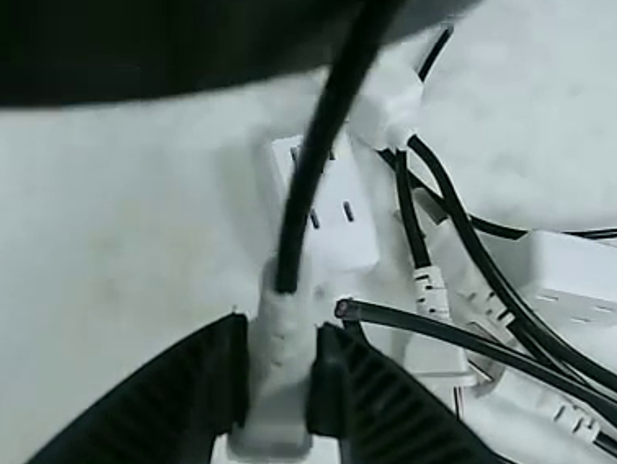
### Of the spot at [203, 448] and the spot at [217, 224], which lies nearer to the camera?
Options: the spot at [217, 224] | the spot at [203, 448]
the spot at [203, 448]

### Of the white plug @ [273, 397] and the spot at [603, 66], which lies nearer to the camera?
Options: the white plug @ [273, 397] | the spot at [603, 66]
the white plug @ [273, 397]

### Of the spot at [10, 206] and the spot at [439, 126], which lies nearer to the camera?
Options: the spot at [10, 206] | the spot at [439, 126]
the spot at [10, 206]

### Compute the depth of the spot at [402, 188] in camera coordinates.
Options: 16.3 in | 3.7 in | 6.0 in | 9.9 in
9.9 in

### Report the depth value at the spot at [505, 249].
Options: 17.7 in | 9.5 in
9.5 in

### distance from the spot at [10, 206] to the spot at [603, 66]?
Options: 13.6 in | 9.2 in
9.2 in

